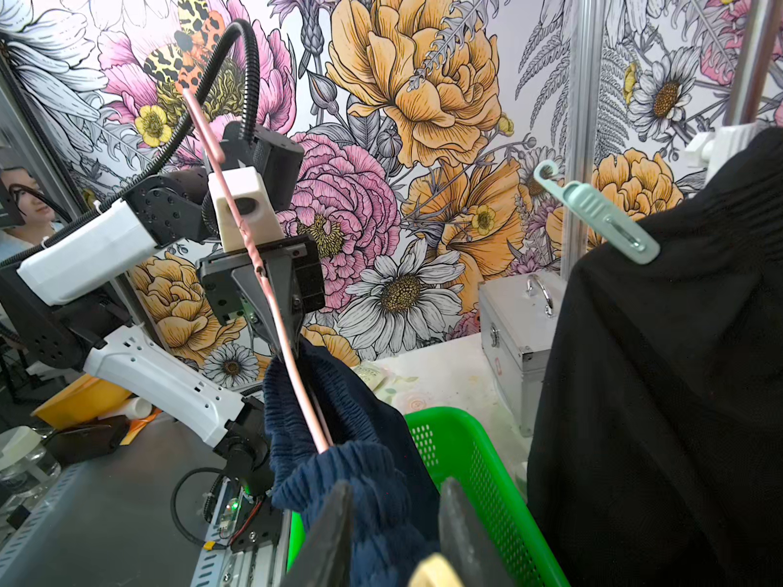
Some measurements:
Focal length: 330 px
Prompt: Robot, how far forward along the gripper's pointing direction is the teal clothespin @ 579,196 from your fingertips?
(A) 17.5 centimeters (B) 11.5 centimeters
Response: (B) 11.5 centimeters

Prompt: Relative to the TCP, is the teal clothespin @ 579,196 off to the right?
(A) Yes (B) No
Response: (A) Yes

